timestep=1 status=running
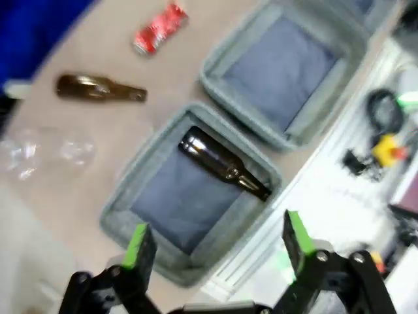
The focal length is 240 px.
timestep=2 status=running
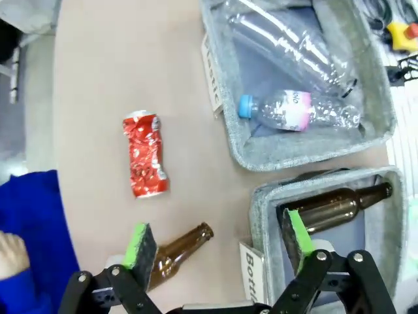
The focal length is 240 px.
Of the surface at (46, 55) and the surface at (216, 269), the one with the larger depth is the surface at (46, 55).
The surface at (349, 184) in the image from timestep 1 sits 610 millimeters from the camera.
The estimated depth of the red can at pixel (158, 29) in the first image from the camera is 401 millimeters.
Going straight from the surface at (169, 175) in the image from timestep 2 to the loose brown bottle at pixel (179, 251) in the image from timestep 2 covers 118 millimeters.
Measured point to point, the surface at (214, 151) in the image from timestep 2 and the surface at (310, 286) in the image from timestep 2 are 294 millimeters apart.
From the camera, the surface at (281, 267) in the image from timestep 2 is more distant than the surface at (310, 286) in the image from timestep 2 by 270 millimeters.
